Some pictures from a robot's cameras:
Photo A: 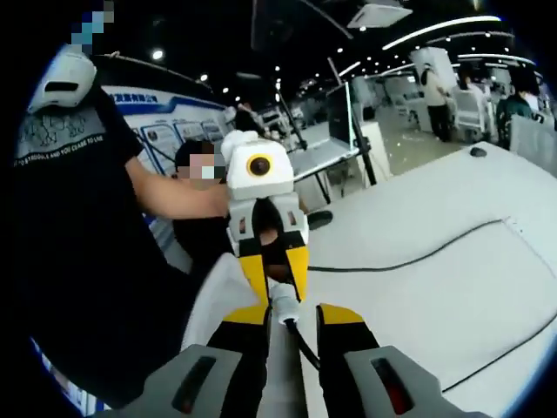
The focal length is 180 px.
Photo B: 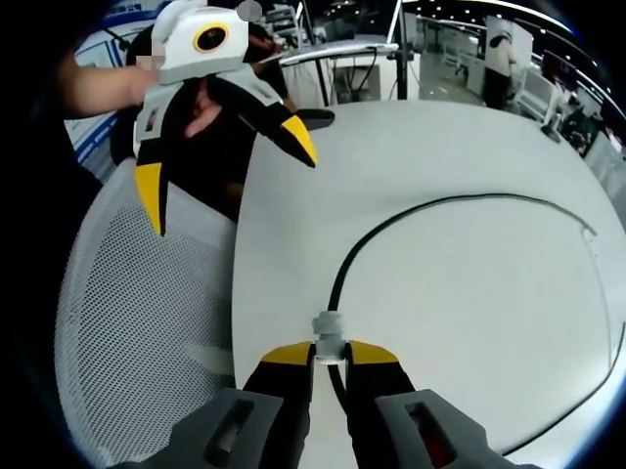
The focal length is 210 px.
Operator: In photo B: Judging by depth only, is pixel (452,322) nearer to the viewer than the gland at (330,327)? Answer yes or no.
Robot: no
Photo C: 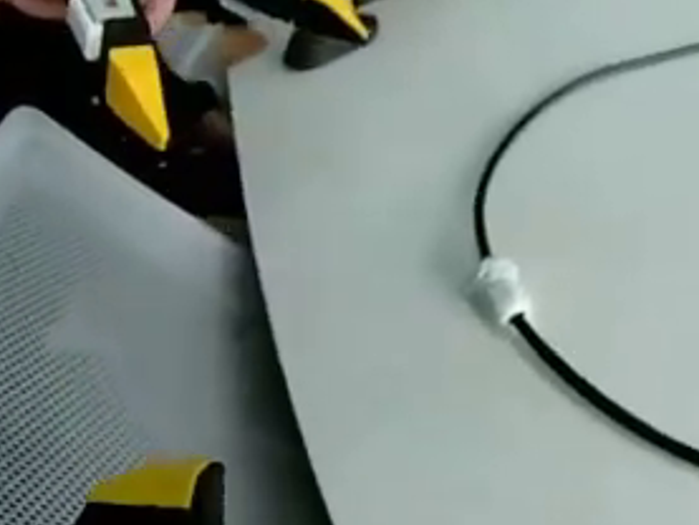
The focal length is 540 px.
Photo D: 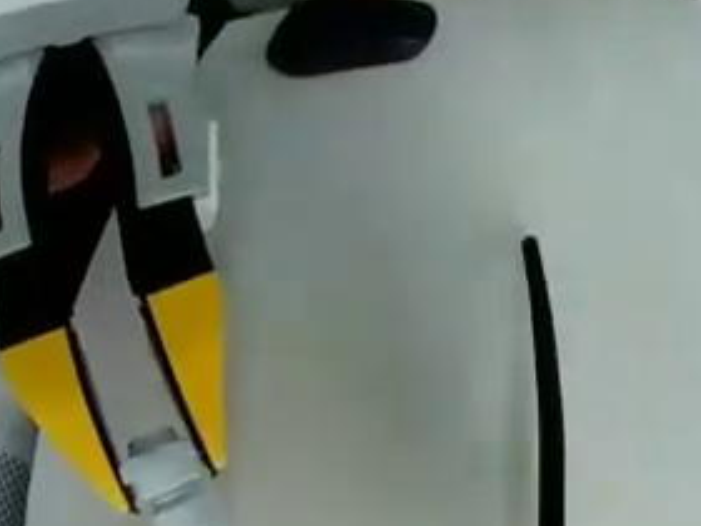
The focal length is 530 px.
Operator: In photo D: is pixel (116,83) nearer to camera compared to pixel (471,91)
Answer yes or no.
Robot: yes
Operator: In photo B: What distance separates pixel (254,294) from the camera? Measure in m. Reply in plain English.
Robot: Roughly 0.197 m.
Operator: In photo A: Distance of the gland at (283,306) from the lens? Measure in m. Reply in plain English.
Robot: That's 0.124 m.
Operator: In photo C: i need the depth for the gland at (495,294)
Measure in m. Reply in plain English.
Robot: 0.231 m or so.
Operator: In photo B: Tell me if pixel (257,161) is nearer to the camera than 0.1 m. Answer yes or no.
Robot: no
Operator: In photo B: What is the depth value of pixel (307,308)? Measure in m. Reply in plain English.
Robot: 0.182 m from the camera.
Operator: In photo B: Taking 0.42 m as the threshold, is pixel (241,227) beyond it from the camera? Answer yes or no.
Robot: no
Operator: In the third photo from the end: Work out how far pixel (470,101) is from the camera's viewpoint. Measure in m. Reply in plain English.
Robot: About 1.948 m.
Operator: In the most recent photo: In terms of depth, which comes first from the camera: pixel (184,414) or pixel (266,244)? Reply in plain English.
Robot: Looks like pixel (184,414).
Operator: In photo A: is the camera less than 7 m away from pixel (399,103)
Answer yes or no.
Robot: yes
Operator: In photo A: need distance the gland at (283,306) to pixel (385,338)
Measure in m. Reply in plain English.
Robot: Somewhere around 0.235 m.
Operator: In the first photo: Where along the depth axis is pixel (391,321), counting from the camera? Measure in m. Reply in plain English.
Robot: Roughly 0.241 m from the viewpoint.
